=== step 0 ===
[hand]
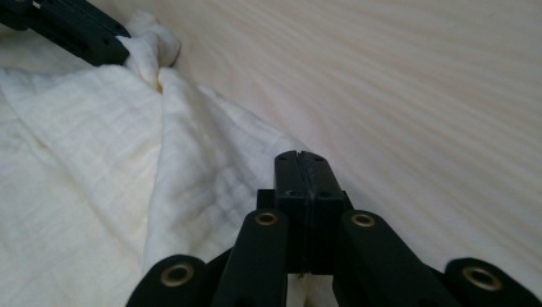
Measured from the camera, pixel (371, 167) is 5 inches away.
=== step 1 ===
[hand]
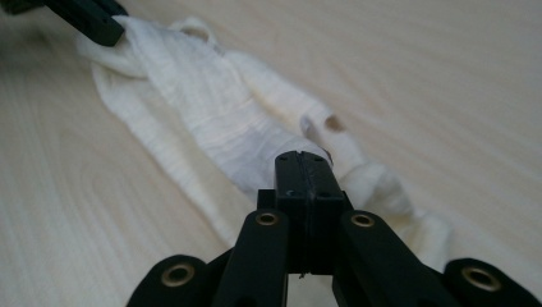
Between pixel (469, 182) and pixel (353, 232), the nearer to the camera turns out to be pixel (353, 232).
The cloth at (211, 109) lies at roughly 7 inches from the camera.
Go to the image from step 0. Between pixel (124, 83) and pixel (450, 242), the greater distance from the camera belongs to pixel (124, 83).
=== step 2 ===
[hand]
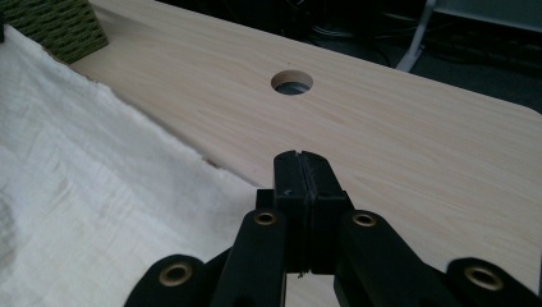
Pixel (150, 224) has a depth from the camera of 9 inches.
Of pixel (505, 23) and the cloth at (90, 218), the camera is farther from pixel (505, 23).
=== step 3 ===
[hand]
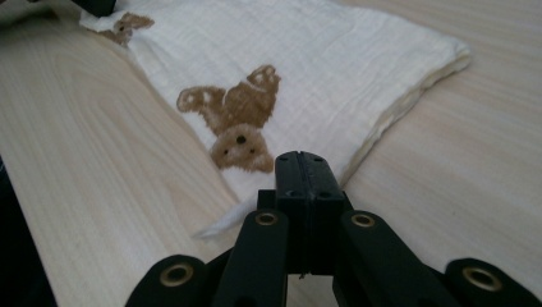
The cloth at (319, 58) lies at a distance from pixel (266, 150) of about 3 inches.
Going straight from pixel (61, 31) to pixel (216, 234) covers 11 inches.
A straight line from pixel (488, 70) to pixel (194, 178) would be 7 inches long.
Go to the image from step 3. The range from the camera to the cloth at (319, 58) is 7 inches.
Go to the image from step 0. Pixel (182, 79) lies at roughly 5 inches from the camera.
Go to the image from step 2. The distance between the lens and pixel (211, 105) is 12 inches.
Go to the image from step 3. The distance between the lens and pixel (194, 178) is 6 inches.
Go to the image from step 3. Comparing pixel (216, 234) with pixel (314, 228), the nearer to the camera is pixel (314, 228).
